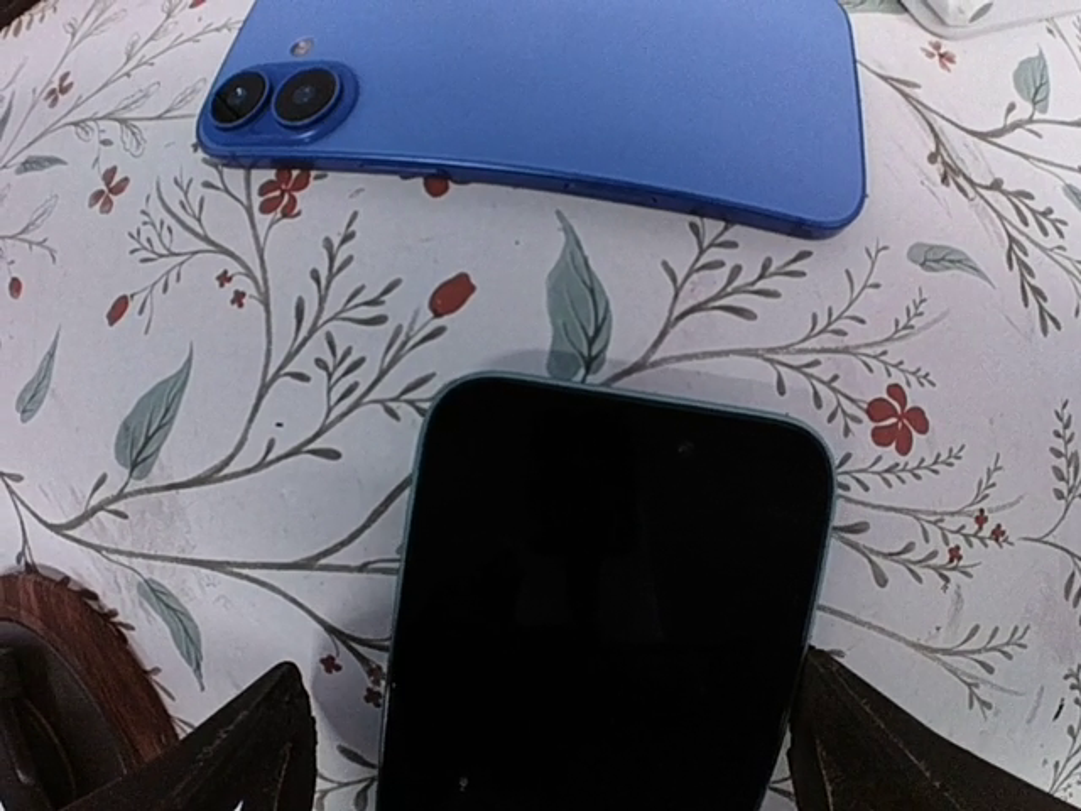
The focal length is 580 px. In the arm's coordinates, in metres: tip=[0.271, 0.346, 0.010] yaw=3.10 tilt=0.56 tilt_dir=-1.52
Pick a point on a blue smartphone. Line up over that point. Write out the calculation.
Blue smartphone: at (706, 108)
Going straight down, the gripper lands at: (550, 696)
Gap right in the picture: about 0.033 m
Gap up in the picture: about 0.109 m
Picture right, in the arm's axes = (cos(yaw), sin(yaw)) = (cos(3.10), sin(3.10)) = (-0.999, 0.042)
Picture up, in the arm's axes = (-sin(yaw), cos(yaw)) = (-0.042, -0.999)
Move = gap right * picture right + gap up * picture up = 0.033 * (-0.999, 0.042) + 0.109 * (-0.042, -0.999) = (-0.038, -0.108) m
Goal = tip + move = (0.271, 0.346) + (-0.038, -0.108) = (0.233, 0.238) m
Length of the move = sqrt((-0.038)^2 + (-0.108)^2) = 0.114 m
Already lined up (within 0.02 m)? 0.114 >= 0.02, so no
